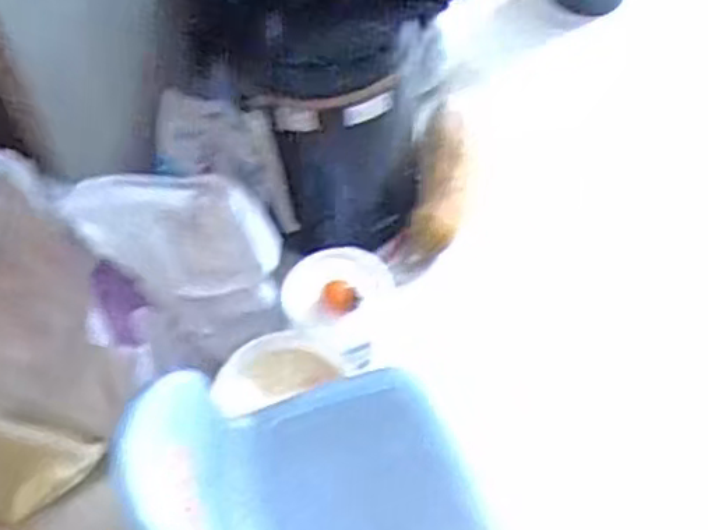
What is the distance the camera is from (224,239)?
1304 mm

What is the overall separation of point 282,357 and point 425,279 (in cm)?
27.5

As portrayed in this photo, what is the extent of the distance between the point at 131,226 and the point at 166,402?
0.424 m

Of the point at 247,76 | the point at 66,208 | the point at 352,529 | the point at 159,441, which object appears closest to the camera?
the point at 159,441

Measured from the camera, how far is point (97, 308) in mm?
1307

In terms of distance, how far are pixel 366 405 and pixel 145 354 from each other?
360 mm

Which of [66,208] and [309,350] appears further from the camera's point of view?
[309,350]

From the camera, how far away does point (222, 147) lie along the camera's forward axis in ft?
4.749

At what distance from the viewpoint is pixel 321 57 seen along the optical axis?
52.51 inches

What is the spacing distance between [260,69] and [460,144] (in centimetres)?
44.4

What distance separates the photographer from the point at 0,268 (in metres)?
1.329

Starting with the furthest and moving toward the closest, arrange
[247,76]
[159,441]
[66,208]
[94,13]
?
[94,13], [247,76], [66,208], [159,441]

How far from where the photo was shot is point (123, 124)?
1618 millimetres

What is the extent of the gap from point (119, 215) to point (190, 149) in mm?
244

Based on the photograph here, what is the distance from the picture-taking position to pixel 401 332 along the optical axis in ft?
4.677

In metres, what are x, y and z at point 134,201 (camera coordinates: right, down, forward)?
(-0.298, -0.086, 1.238)

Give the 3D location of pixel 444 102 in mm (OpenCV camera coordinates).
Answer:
(164, -294, 1655)

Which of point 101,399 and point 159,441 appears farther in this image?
point 101,399

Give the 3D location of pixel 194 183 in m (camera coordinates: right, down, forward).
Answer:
(-0.223, -0.115, 1.280)

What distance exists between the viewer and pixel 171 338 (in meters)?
1.304

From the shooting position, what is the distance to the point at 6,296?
4.416 ft

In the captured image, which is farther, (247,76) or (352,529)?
(247,76)

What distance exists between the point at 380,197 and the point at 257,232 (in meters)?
0.305
